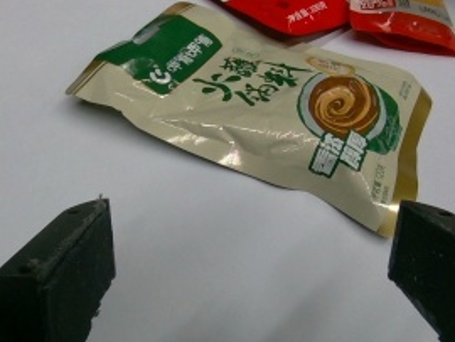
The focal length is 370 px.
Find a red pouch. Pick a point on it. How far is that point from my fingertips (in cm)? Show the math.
Where the fingertips would meet: at (252, 221), depth ≈ 11.4 cm
Red pouch: at (405, 19), depth ≈ 24.7 cm
Forward = object depth - fingertip depth = 24.7 - 11.4 = 13.3 cm
Right of the fingertips ≈ 11.6 cm
Down from the fingertips ≈ -12.9 cm
Straight-line distance = sqrt(forward^2 + right^2 + down^2) = sqrt(13.3^2 + 11.6^2 + (-12.9)^2) = 21.9 cm
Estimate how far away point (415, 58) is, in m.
0.248
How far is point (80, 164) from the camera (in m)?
0.173
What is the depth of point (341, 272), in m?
0.151
